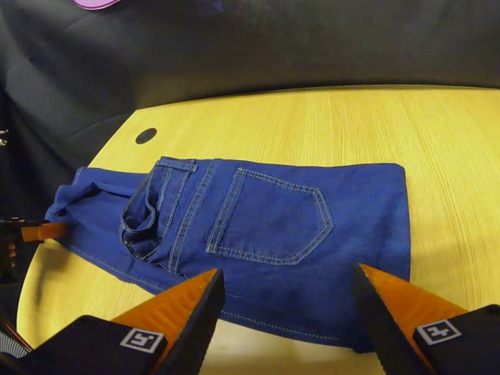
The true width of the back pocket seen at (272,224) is 124 mm.
